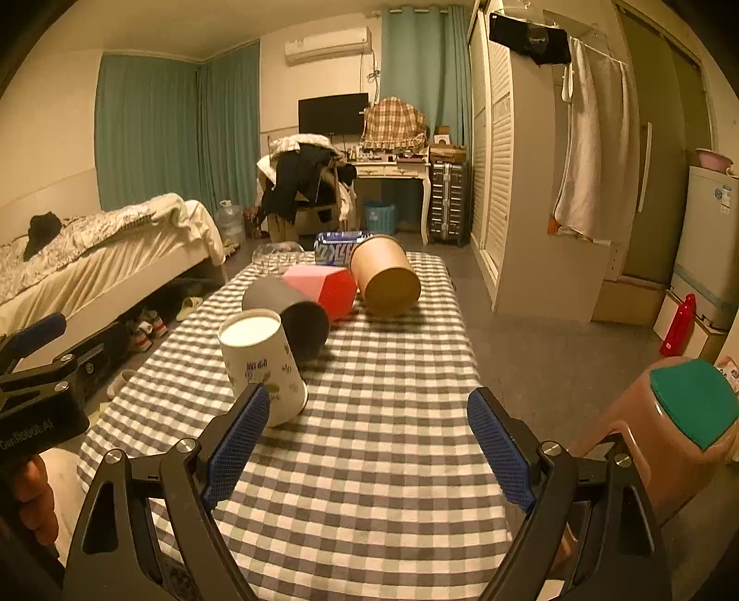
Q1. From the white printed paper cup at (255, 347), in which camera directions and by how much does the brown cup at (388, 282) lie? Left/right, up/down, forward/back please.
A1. Right 0.105 m, up 0.060 m, forward 0.148 m.

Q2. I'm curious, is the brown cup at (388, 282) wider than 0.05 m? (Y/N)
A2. Y.

